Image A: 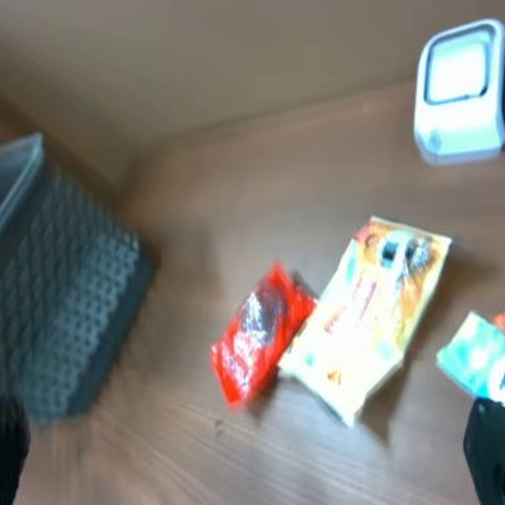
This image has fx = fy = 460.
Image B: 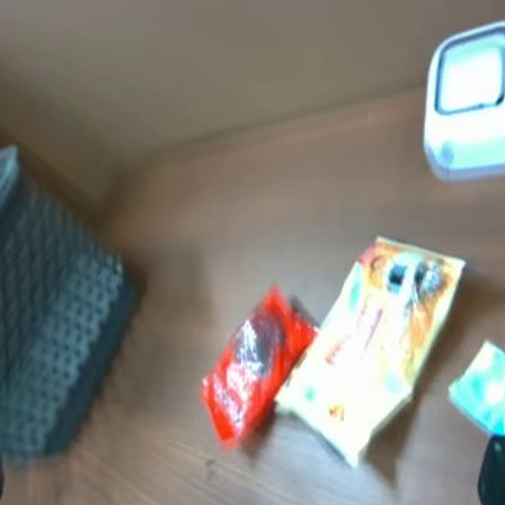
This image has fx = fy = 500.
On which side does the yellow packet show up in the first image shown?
right
